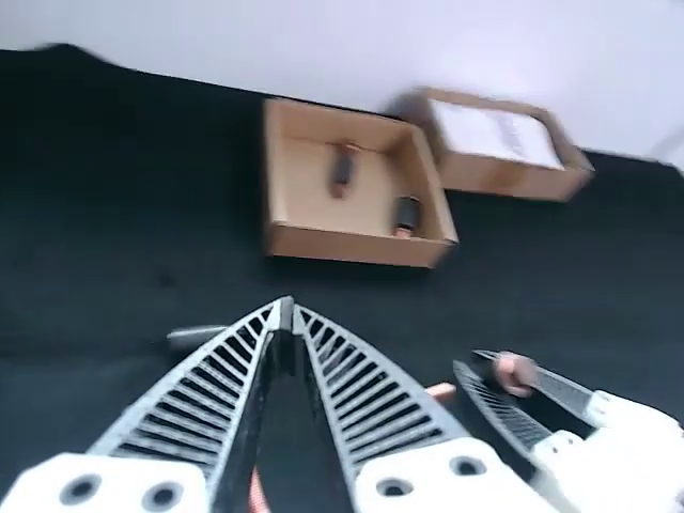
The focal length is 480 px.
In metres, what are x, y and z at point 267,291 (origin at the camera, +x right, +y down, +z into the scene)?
(-0.049, 0.034, 0.371)

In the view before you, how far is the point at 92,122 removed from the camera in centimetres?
41.6

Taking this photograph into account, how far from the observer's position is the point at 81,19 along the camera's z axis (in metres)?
0.43

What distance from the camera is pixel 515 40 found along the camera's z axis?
0.54m

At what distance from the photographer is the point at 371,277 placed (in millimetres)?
418

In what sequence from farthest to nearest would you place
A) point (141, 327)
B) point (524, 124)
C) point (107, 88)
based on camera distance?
point (524, 124) > point (107, 88) > point (141, 327)

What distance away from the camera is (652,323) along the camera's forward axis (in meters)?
0.55

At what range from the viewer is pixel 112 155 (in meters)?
0.40

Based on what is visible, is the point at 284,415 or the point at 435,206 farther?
the point at 435,206

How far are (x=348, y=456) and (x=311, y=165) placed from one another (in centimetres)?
39.2

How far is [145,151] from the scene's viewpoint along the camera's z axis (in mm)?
416

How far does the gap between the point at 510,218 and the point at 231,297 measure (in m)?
0.35

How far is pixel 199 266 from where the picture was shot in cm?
36.3

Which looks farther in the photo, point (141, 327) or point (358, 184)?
point (358, 184)

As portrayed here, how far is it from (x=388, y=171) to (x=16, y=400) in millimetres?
365

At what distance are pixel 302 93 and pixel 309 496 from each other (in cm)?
39.8

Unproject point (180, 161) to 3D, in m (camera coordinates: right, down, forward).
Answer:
(-0.132, -0.073, 0.423)

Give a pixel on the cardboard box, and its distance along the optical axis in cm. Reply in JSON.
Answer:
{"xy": [353, 243], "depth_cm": 40.5}
